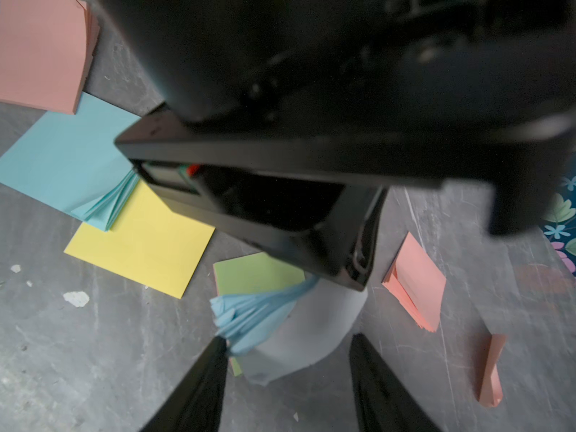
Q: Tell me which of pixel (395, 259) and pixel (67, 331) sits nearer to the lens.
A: Pixel (67, 331), it seems.
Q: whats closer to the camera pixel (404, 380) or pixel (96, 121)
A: Pixel (96, 121) is the nearer one.
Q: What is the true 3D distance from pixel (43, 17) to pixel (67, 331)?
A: I get 20.0 cm.
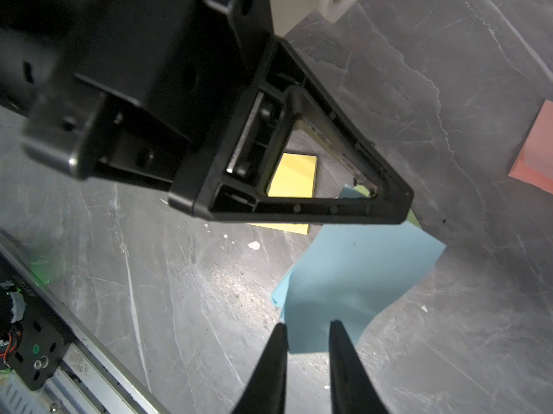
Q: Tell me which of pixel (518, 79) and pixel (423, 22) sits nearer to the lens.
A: Pixel (518, 79), it seems.
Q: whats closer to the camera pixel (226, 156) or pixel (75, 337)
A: Pixel (226, 156) is the nearer one.
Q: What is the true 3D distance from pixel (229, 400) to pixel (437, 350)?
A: I get 20.8 cm.
